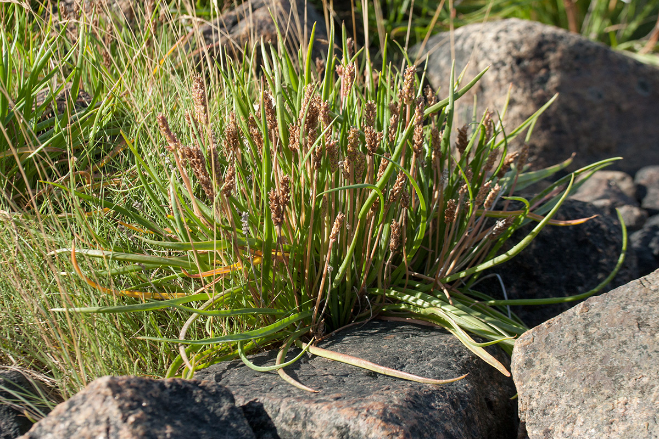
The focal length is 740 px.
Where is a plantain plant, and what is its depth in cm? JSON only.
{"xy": [314, 213], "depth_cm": 55.8}
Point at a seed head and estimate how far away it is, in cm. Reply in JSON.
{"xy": [198, 168], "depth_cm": 47.0}
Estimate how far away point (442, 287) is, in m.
0.604
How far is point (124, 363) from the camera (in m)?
0.519
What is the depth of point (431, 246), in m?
0.660
